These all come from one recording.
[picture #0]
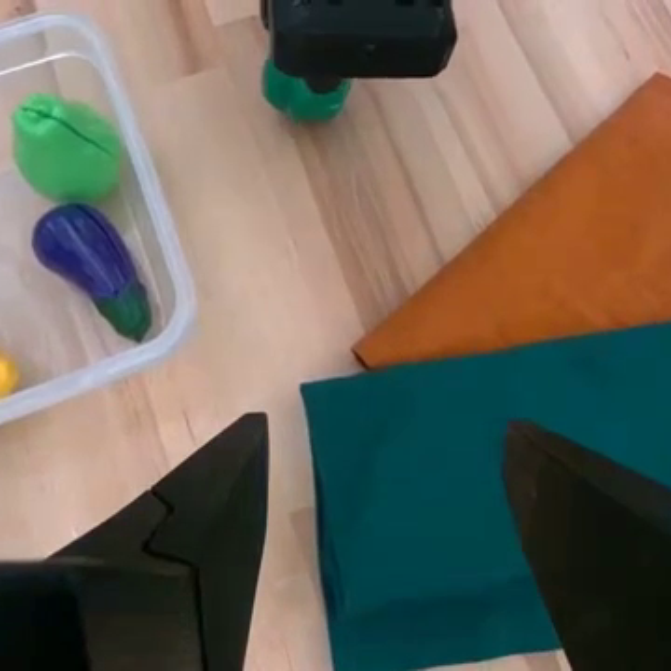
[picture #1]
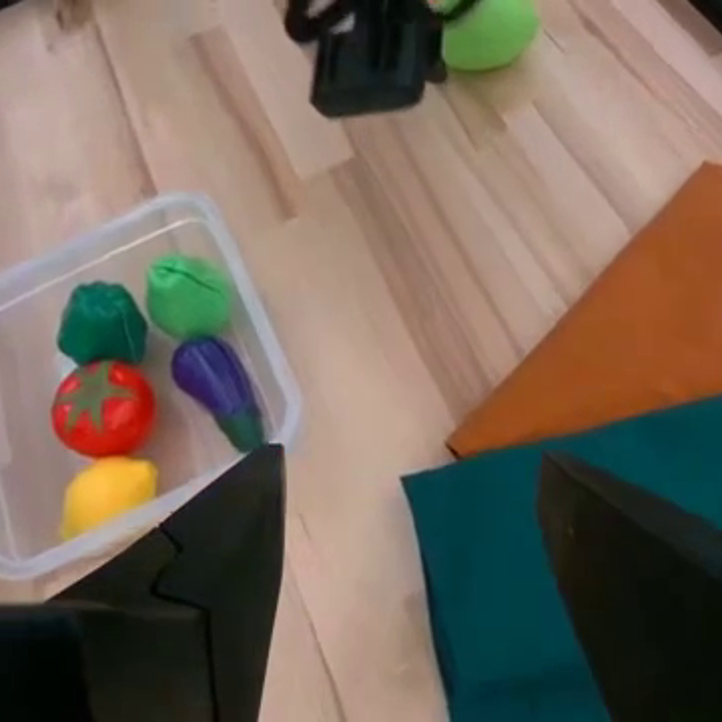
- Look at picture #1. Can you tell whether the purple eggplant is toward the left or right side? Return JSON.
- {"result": "left"}
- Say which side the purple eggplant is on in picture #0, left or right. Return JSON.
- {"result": "left"}
